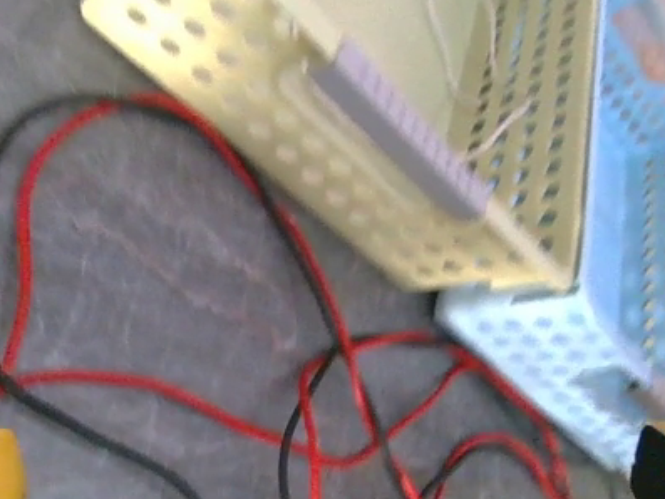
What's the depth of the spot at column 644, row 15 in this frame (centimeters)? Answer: Approximately 45.3 centimeters.
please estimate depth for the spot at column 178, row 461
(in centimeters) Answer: Maybe 22.0 centimeters.
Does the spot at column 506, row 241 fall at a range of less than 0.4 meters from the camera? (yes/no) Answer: Yes.
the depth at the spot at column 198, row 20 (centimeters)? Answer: That's 20.4 centimeters.
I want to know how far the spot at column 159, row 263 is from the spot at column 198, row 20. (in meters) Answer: It's about 0.083 meters.
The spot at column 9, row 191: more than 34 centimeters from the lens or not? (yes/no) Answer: No.
